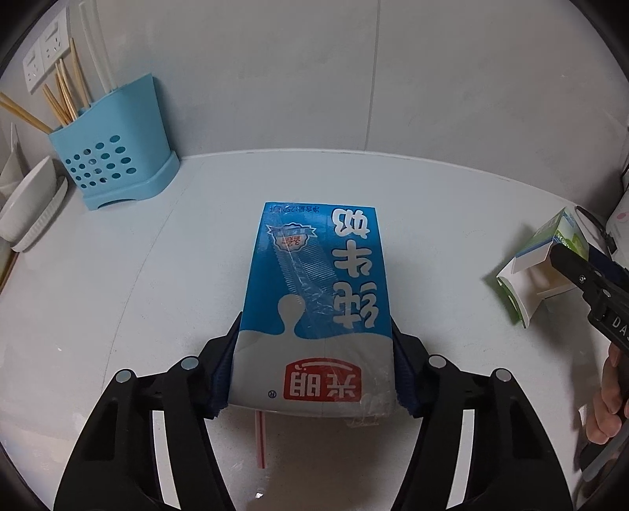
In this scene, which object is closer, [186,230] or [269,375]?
[269,375]

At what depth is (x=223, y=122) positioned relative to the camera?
233 millimetres

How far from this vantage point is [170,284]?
0.162 metres

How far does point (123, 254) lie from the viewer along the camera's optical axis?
0.179 meters

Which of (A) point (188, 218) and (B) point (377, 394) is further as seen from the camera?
(A) point (188, 218)

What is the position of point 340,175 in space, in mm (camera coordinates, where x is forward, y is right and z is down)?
(233, 28, -83)

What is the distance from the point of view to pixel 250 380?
0.080 m

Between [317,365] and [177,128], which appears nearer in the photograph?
[317,365]

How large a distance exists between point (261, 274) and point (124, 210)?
23.4cm

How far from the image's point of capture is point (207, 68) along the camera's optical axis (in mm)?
176

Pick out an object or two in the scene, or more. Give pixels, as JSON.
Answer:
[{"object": "light blue utensil holder", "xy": [109, 165]}]

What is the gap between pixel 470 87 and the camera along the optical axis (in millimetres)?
169

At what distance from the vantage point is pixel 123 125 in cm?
15.2

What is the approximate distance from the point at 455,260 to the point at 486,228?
67mm

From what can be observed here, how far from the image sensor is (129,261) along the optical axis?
0.174 metres

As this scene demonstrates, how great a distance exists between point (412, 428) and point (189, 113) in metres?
0.351

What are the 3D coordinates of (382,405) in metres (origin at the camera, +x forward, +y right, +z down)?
(0.074, 0.025, 0.054)
